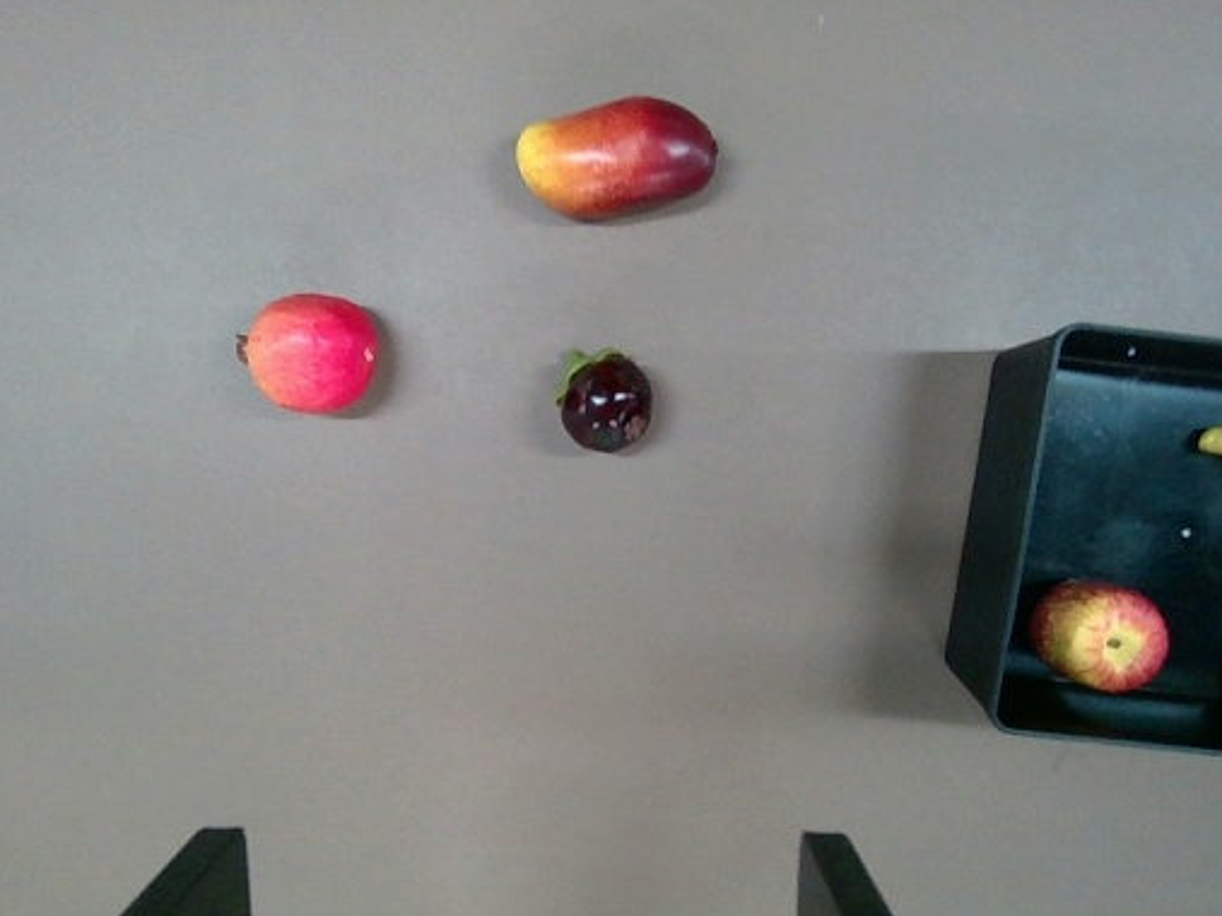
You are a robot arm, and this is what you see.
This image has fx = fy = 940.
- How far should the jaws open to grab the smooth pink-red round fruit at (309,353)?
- 0.085 metres
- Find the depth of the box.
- 0.632 metres
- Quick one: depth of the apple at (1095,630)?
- 0.581 metres
